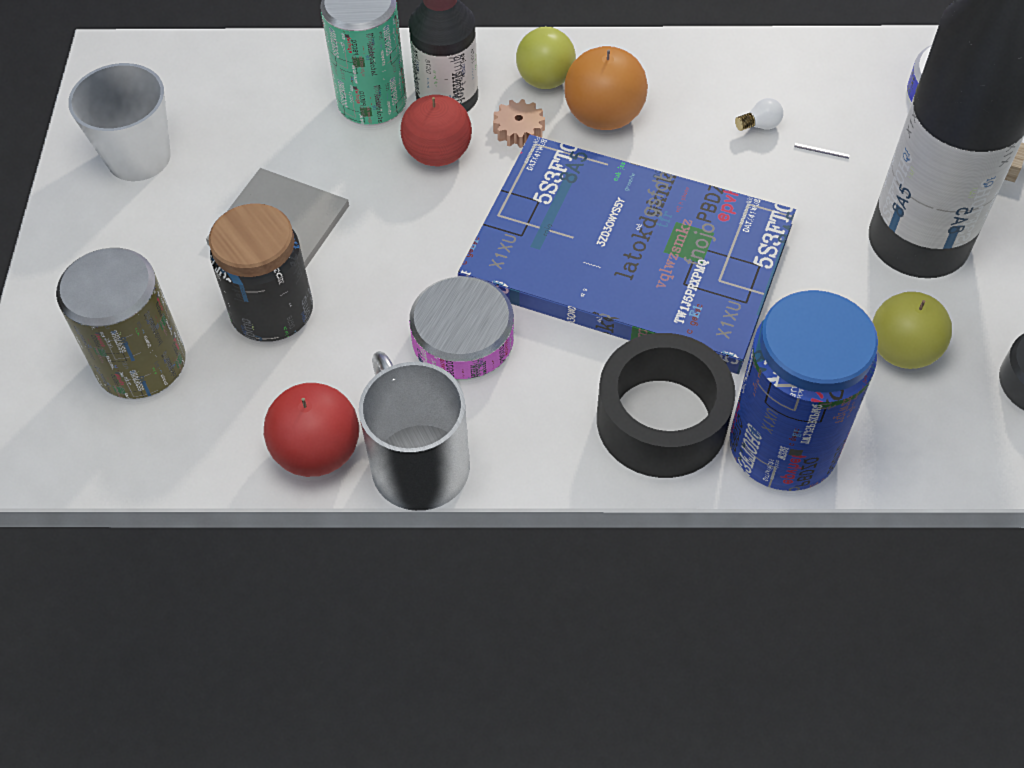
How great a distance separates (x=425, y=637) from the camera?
1683 millimetres

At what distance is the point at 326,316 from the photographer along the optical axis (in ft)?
3.522

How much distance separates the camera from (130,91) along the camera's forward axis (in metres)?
1.150

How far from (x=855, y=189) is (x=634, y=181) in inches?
7.92

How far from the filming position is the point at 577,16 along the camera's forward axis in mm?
2332

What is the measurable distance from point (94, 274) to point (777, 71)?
66.6cm

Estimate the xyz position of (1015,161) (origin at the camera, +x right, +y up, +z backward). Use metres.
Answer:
(0.448, 0.198, -1.134)

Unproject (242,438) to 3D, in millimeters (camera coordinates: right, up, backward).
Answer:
(-214, -43, -1009)

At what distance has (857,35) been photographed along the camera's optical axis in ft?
4.106

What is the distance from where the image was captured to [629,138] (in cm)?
118.0

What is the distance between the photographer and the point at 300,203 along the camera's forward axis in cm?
113.0

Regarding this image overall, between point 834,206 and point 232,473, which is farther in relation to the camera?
point 834,206

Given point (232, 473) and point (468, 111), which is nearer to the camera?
point (232, 473)

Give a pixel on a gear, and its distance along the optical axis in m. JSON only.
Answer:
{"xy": [518, 122], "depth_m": 1.173}

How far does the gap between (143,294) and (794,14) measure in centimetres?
170.2

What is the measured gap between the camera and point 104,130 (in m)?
1.087

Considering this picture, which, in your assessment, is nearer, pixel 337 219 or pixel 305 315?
pixel 305 315

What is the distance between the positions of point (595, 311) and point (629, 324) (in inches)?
1.19
